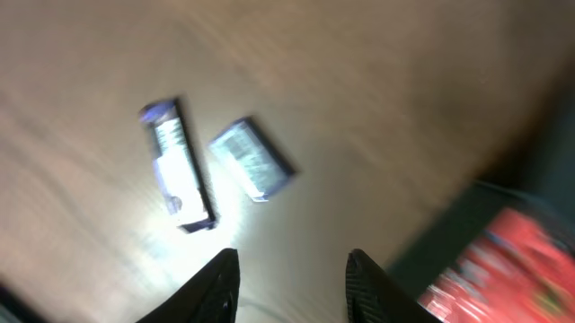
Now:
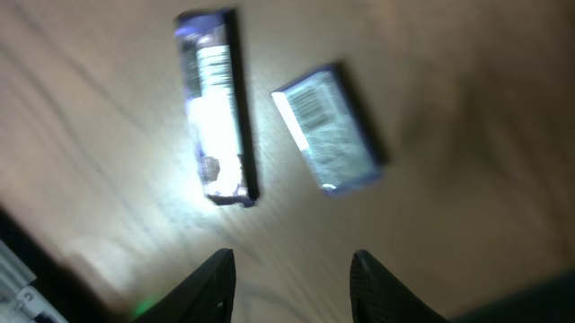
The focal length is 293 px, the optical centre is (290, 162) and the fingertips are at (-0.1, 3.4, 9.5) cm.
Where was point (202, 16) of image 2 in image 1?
[158, 104]
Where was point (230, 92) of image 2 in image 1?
[184, 147]
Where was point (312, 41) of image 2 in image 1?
[231, 106]
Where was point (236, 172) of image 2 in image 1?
[199, 201]
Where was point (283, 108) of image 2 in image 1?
[218, 150]
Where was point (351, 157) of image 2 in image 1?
[269, 172]
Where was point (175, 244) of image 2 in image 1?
[160, 278]
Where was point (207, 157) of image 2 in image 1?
[173, 197]
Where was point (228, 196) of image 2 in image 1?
[195, 222]
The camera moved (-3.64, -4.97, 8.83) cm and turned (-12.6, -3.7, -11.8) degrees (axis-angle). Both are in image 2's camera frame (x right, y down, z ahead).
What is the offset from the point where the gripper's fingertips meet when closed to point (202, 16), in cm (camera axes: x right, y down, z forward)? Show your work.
In image 1: (158, 104)
Lens distortion: small
With the camera's turn undone = (158, 104) rotated by (12.6, 3.7, 11.8) degrees = (193, 10)
Shift in x = 193 - 202 = -9 px, too small to triangulate
Estimated depth ~ 18.6 cm
Right of the camera = (x - centre x) * depth / focal length = (202 - 290) * 18.6 / 293 = -5.6 cm
Down from the camera = (y - centre y) * depth / focal length = (16 - 162) * 18.6 / 293 = -9.3 cm
Offset = (right, down, depth) - fingertips = (-5.6, -9.3, 18.6) - (-0.1, 3.4, 9.5) = (-5.5, -12.7, 9.1) cm
Would closing now pinch that exact spot? no
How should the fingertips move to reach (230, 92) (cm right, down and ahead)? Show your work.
In image 1: (184, 147)
Lens distortion: small
With the camera's turn undone = (184, 147) rotated by (12.6, 3.7, 11.8) degrees = (213, 62)
Shift in y = 62 - 92 = -30 px
Pixels from centre = 62 - 162 = -100 px
Depth = (focal length * move down - pixels from centre * move ahead) / shift = (293 * (-4.97) - (-100) * 8.83) / (-30) = (-1456.21 - (-883)) / (-30) = -573.21 / (-30) = 19.1 cm
Right of the camera = (x - centre x) * depth / focal length = (230 - 290) * 19.1 / 293 = -3.9 cm
Down from the camera = (y - centre y) * depth / focal length = (92 - 162) * 19.1 / 293 = -4.6 cm
Offset = (right, down, depth) - fingertips = (-3.9, -4.6, 19.1) - (-0.1, 3.4, 9.5) = (-3.8, -8.0, 9.6) cm
Would closing now pinch that exact spot? no
